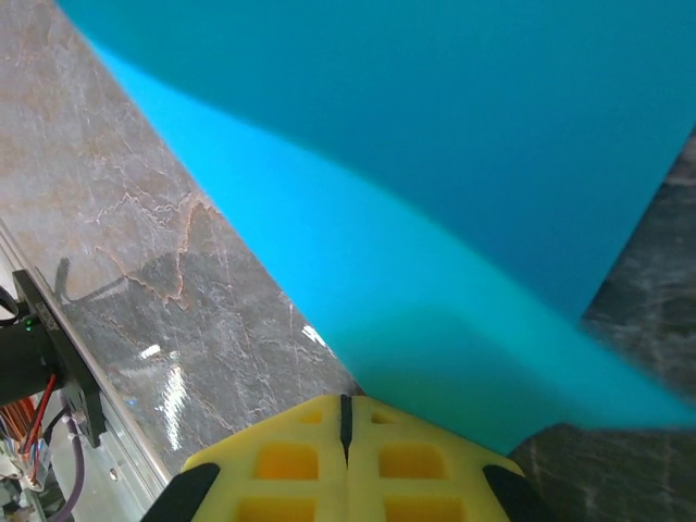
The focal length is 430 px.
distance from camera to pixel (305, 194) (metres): 0.081
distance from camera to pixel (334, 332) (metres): 0.089
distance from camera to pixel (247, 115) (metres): 0.086
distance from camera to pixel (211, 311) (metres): 0.134
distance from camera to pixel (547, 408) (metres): 0.061
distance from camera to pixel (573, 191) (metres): 0.050
